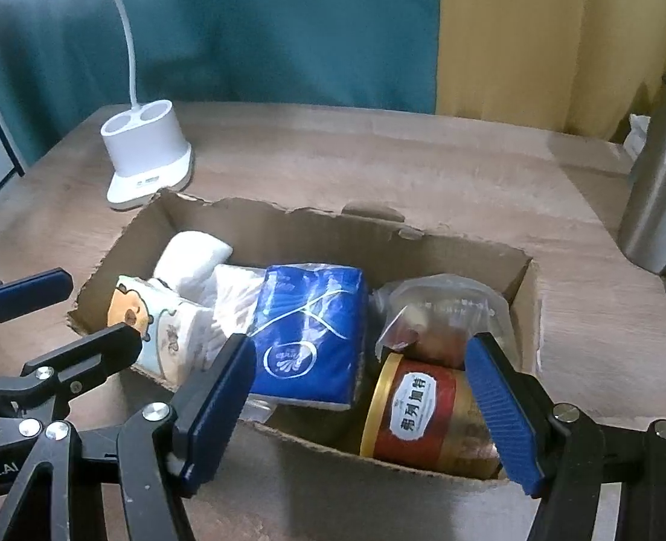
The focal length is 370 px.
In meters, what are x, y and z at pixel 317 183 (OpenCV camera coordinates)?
(-0.016, -0.084, 0.352)

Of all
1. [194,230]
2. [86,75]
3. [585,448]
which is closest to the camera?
[585,448]

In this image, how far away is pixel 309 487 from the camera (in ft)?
0.602

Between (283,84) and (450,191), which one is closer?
(450,191)

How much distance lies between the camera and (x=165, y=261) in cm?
25.0

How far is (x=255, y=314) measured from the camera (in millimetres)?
192

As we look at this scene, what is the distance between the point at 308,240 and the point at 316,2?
0.299m

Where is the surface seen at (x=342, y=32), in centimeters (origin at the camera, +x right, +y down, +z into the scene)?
(0.7, -27.1, 36.5)

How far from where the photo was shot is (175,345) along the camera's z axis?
185 millimetres

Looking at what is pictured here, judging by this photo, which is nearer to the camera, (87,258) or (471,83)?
(87,258)

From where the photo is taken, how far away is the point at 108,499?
0.177 meters

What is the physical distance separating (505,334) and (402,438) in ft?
0.231

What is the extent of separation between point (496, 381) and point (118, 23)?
2.084 ft

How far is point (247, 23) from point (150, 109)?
16.1 centimetres

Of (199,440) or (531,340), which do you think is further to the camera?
(531,340)

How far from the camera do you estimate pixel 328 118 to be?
0.436 metres

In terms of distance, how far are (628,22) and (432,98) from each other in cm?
26.9

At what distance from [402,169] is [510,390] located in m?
0.302

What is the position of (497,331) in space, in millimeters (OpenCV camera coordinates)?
(78, 31, 165)

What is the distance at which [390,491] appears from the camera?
0.581 feet

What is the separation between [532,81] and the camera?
335 millimetres

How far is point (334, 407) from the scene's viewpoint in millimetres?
166

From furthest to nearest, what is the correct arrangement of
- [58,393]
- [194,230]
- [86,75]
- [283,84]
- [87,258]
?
[86,75] → [283,84] → [87,258] → [194,230] → [58,393]
